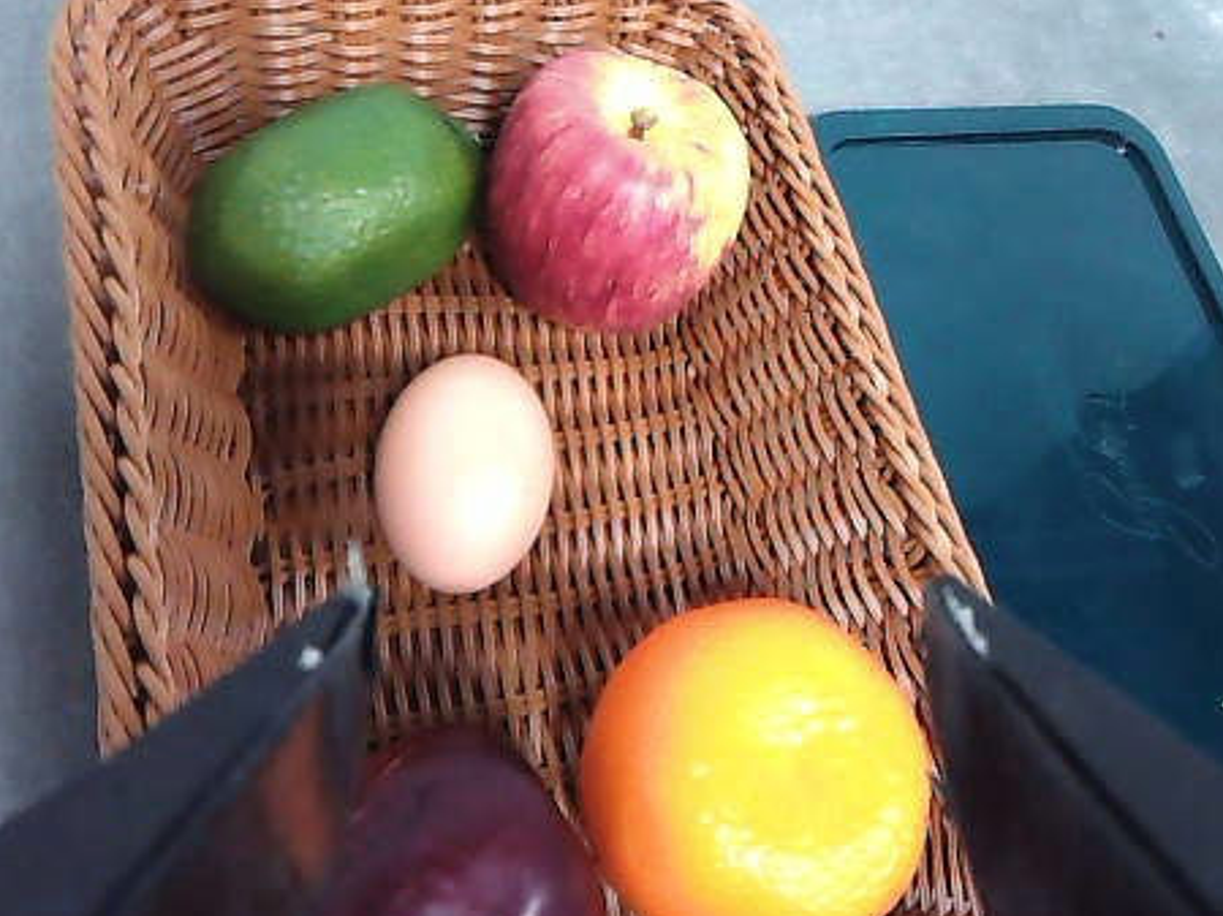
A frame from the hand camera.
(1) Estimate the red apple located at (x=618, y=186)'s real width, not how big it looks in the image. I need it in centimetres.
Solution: About 7 centimetres.
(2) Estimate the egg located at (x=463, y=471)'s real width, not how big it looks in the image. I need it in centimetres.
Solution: About 4 centimetres.
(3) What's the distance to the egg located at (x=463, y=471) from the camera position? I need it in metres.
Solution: About 0.29 metres.
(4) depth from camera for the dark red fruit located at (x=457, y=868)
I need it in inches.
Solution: About 9 inches.
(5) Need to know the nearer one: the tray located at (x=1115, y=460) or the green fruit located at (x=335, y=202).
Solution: The green fruit.
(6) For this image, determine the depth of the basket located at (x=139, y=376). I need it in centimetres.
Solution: About 27 centimetres.
